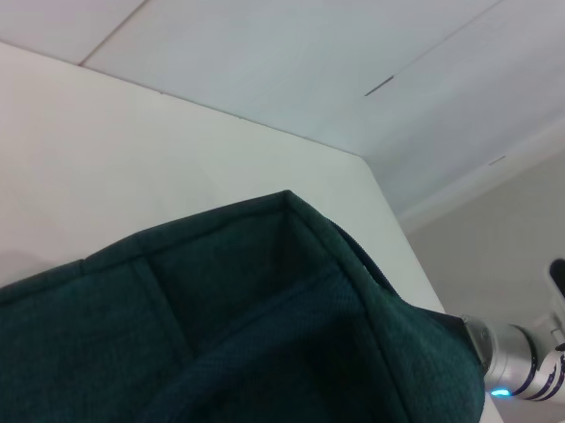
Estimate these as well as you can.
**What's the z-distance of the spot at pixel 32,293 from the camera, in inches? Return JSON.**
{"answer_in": 12.9}

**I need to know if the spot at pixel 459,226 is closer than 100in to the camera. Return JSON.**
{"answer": true}

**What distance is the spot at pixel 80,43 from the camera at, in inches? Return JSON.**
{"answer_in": 18.2}

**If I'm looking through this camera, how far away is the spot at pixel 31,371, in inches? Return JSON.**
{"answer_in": 11.7}

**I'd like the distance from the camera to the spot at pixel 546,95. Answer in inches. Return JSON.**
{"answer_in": 40.7}

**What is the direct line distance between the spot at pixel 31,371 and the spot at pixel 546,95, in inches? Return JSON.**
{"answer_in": 38.7}

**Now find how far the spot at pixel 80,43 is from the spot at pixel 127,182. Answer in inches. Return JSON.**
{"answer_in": 4.5}

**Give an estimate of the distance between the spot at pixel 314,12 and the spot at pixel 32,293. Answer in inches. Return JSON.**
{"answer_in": 14.2}

